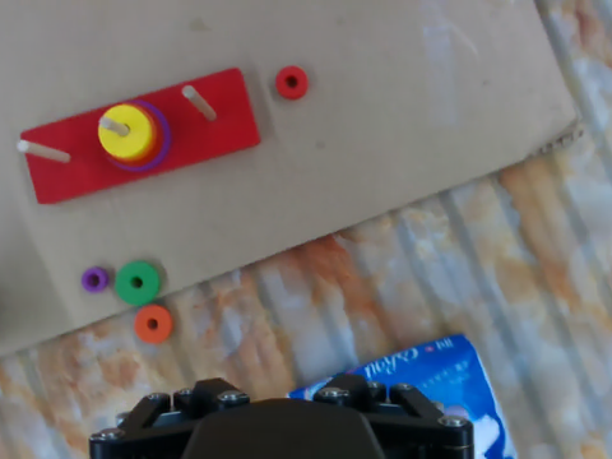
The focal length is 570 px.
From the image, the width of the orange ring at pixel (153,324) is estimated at 0.03 metres.
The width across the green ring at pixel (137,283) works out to 0.03 metres.
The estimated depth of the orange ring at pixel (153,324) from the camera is 0.46 metres.
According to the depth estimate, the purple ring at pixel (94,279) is 0.45 metres from the camera.
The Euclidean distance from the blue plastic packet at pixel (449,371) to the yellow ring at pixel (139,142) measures 0.27 metres.
